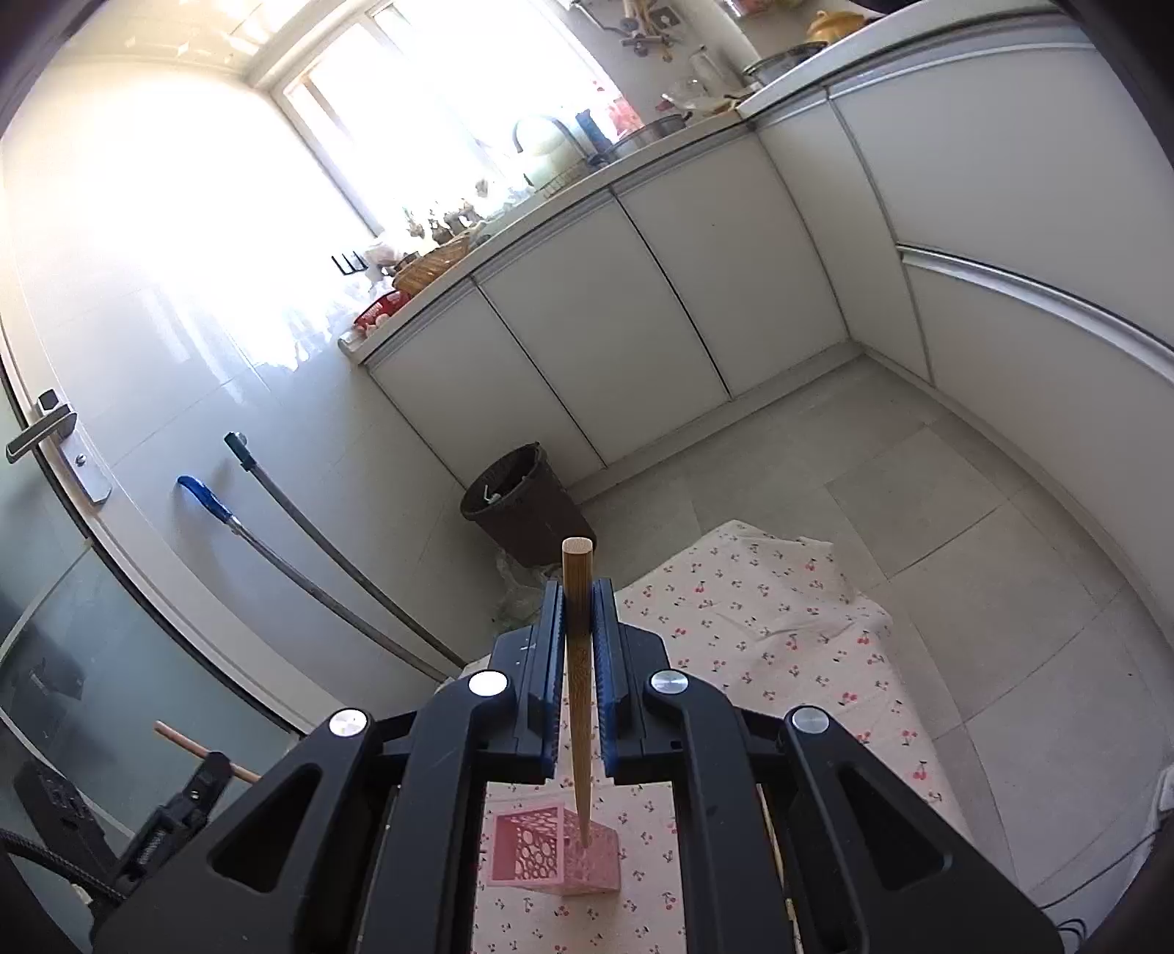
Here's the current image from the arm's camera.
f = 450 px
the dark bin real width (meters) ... 0.216
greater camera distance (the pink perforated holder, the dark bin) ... dark bin
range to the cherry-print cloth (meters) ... 0.452
